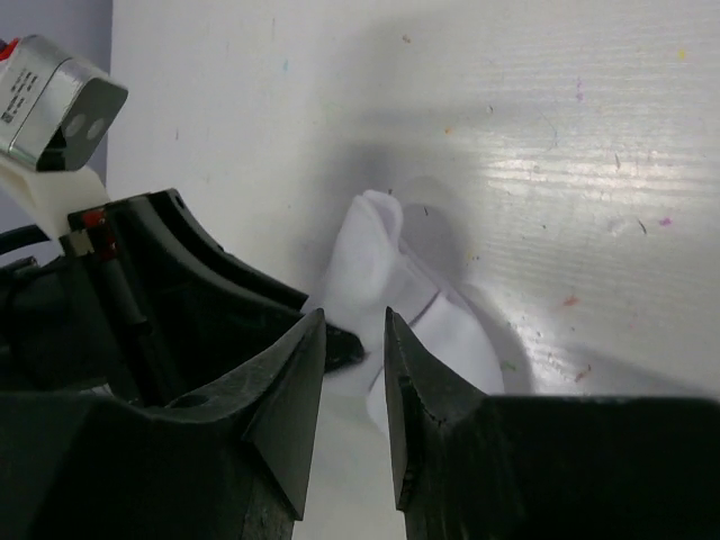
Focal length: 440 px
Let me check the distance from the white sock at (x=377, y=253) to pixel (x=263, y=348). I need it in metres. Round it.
0.07 m
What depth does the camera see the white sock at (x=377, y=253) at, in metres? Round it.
0.18 m
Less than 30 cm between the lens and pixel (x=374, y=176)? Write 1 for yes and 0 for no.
1
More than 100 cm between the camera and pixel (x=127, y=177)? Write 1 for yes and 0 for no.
0
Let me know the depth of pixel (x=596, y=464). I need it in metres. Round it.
0.03 m
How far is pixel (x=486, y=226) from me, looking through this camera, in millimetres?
190 mm
